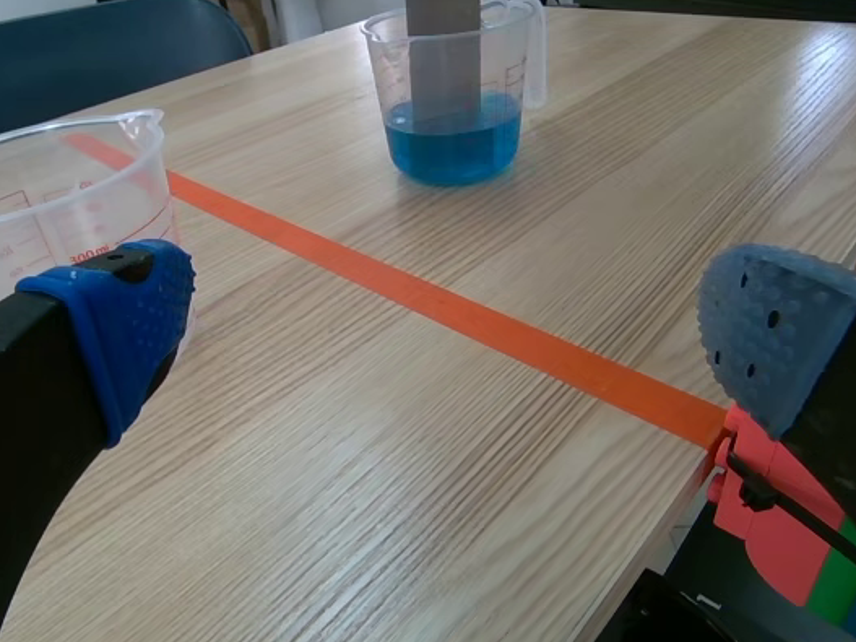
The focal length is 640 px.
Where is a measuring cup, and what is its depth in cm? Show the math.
Location: (453, 93)
Edges: (456, 34), (480, 180)
Apparent size = sqrt((480 - 456)^2 + (180 - 34)^2) = 148 px
True size: about 8.3 cm
Depth = focal length * true size / apparent size = 640 * 8.3 / 148 = 35.9 cm
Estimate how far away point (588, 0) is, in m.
1.024
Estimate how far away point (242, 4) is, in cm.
247.8
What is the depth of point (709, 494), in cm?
19.6
